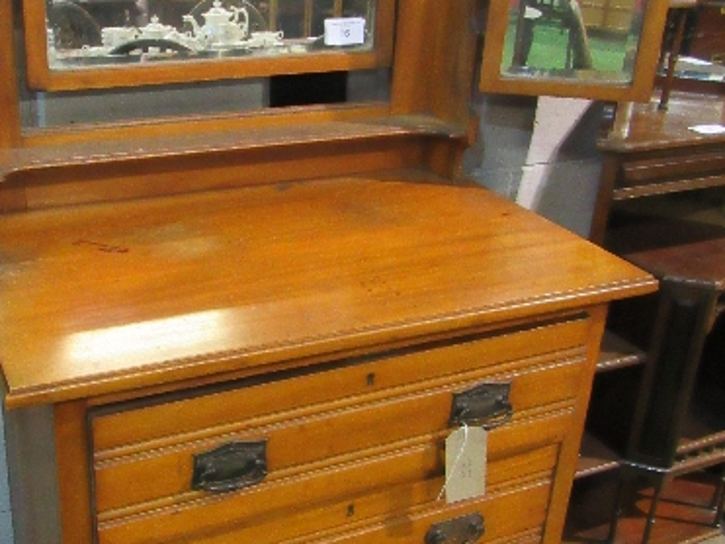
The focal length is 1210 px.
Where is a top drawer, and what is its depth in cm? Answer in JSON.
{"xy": [321, 411], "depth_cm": 179.9}
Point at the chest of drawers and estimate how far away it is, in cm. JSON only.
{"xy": [282, 480], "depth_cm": 182.2}
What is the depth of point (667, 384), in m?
2.444
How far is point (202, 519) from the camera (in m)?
1.788
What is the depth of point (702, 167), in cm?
248.6
